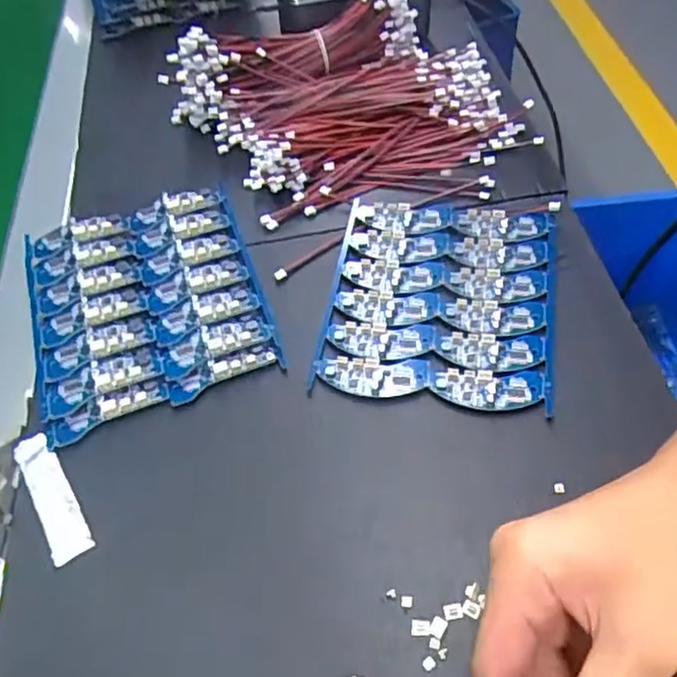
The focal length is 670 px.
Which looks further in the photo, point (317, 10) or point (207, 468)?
point (317, 10)

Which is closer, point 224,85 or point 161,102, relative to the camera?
point 224,85

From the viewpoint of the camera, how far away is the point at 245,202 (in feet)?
1.57

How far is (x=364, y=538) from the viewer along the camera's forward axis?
334mm

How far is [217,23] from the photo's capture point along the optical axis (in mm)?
645

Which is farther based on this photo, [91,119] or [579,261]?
[91,119]

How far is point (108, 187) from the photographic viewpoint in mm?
526

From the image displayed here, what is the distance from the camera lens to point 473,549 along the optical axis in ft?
1.07

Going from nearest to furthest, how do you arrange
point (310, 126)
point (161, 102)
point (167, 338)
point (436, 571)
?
point (436, 571) → point (167, 338) → point (310, 126) → point (161, 102)

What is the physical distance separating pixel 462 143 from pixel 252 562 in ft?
1.09

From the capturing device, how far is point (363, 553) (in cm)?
32.9

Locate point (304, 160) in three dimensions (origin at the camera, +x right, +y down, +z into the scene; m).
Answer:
(-0.024, -0.129, 0.486)

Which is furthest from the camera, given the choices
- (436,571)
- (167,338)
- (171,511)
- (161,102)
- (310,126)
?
(161,102)

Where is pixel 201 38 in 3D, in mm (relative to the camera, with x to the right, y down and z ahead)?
(-100, -221, 495)

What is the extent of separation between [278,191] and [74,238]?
0.14 meters

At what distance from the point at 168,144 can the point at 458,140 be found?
0.23 meters

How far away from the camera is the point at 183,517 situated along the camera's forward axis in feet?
1.16

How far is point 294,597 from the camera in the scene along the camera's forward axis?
12.74 inches

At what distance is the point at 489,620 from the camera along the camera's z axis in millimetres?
227

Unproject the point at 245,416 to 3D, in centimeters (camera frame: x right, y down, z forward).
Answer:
(-5.3, 4.4, 38.7)

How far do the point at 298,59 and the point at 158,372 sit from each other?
0.28 m

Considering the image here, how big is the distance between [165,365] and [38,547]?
0.373 feet

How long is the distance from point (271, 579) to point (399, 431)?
0.10m
